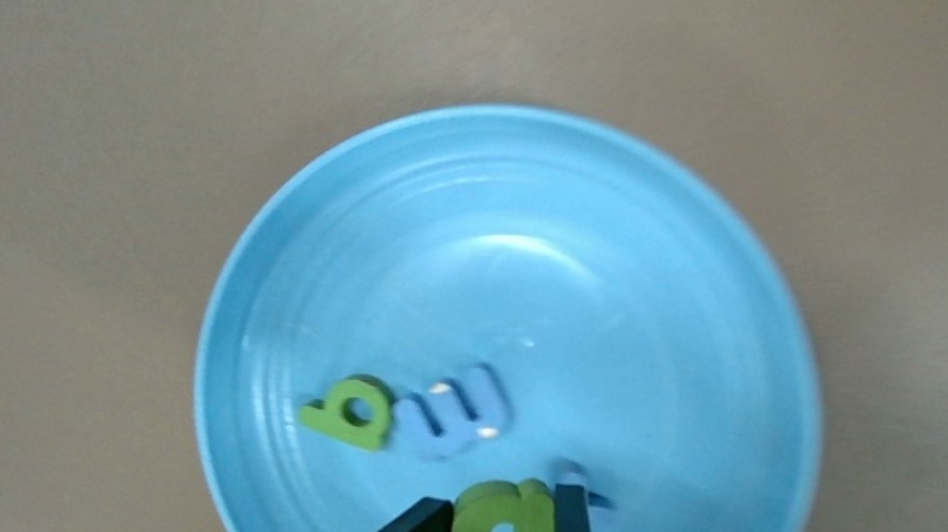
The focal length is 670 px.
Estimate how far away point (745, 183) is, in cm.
21.9
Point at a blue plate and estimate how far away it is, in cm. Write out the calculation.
Pixel: (529, 244)
Opposite edges: (202, 329), (812, 362)
Apparent size = sqrt((812 - 202)^2 + (362 - 329)^2) = 611 px
True size: about 19.2 cm
Distance = focal length * true size / apparent size = 670 * 19.2 / 611 = 21.1 cm
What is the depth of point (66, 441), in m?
0.261
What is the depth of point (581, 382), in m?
0.231
